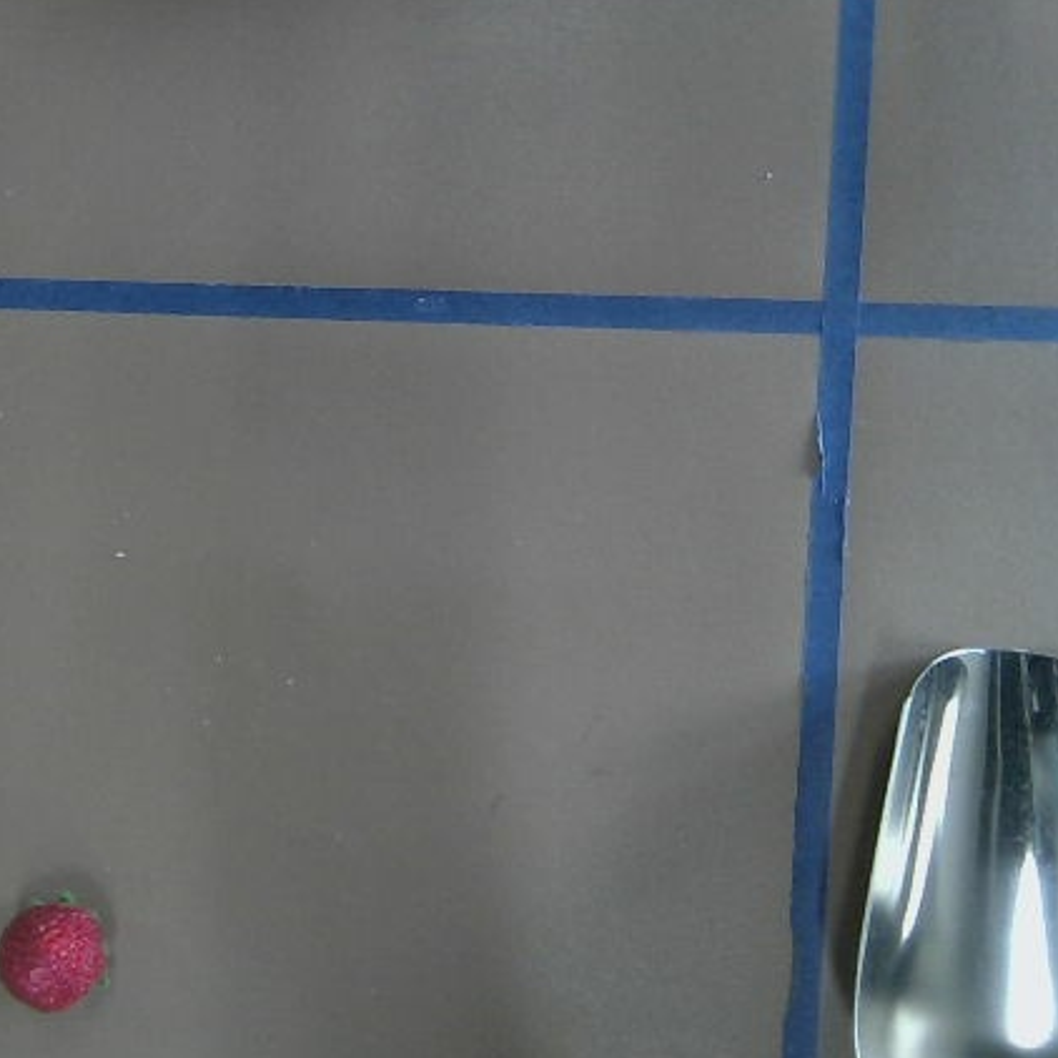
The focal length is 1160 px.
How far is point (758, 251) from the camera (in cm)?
34.5
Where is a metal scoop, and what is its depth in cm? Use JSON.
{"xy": [1029, 908], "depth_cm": 31.9}
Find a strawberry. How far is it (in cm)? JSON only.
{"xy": [53, 946], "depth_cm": 34.7}
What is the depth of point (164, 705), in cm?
36.6
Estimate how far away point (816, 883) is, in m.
0.343
